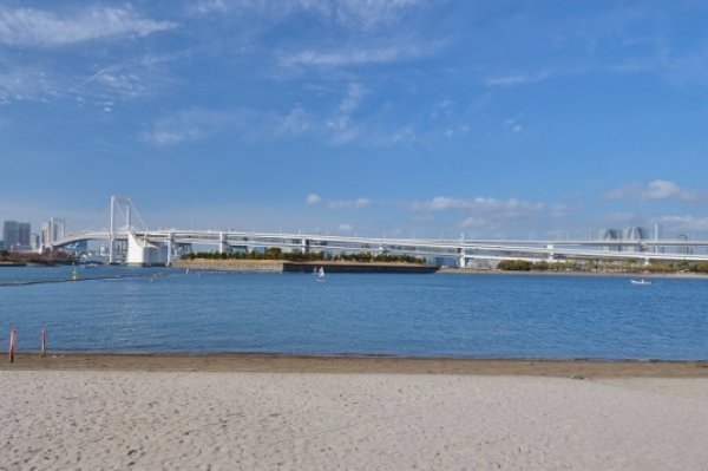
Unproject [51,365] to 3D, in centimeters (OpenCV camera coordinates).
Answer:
(-507, 217, 1080)

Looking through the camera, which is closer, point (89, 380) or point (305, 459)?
point (305, 459)

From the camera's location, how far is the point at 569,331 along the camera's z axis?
1966 cm

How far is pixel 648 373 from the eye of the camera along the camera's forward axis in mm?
11312

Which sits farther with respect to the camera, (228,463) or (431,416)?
(431,416)

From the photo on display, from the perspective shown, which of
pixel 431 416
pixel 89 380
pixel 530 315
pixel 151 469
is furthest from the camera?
pixel 530 315

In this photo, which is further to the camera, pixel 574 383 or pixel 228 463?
pixel 574 383

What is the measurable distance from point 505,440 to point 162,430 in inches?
128

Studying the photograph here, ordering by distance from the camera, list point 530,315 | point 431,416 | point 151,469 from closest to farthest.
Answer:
point 151,469
point 431,416
point 530,315

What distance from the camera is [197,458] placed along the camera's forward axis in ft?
17.2

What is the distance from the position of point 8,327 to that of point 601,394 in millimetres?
15283

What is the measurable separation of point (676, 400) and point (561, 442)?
3.12m

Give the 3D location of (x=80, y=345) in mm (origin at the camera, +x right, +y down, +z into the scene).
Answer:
(-5977, 2401, 14117)

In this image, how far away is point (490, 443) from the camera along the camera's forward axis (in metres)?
5.96

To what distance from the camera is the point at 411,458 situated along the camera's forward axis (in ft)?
17.9

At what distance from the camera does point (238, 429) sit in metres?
6.28

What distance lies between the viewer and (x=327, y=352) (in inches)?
543

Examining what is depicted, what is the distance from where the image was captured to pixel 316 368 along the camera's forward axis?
1112 cm

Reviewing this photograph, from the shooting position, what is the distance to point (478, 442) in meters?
5.99

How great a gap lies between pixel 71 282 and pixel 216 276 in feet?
72.0

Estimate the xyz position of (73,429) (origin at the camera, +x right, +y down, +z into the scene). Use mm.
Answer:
(-2632, 1817, 6059)

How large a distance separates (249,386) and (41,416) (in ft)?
9.13

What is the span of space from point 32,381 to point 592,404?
7.26m
